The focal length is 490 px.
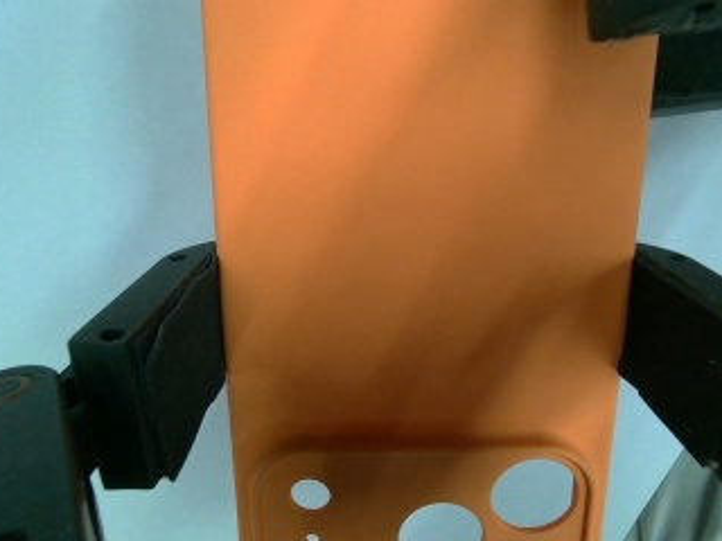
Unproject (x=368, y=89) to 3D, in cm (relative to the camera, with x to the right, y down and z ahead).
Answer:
(0.1, -2.7, 7.4)

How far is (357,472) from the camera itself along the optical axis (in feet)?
0.28

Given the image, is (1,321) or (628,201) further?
(1,321)

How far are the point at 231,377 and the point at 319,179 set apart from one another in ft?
0.12

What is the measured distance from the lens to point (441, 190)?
7.7 cm

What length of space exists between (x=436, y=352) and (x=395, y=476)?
0.02 metres

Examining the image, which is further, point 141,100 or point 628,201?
point 141,100

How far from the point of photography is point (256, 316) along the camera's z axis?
0.08 metres

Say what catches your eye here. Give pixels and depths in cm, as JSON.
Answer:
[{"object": "orange phone case", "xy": [420, 226], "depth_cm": 7.8}]

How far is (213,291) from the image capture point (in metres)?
0.08

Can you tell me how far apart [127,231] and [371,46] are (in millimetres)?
89

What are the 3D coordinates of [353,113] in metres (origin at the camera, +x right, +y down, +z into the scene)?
(-0.001, -0.024, 0.075)

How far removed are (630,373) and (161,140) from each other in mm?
119

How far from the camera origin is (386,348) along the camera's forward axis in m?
0.08

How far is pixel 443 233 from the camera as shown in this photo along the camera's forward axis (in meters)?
0.08

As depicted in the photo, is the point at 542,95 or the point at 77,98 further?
the point at 77,98

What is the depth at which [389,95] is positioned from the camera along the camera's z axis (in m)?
0.07

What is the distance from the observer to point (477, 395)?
0.08m
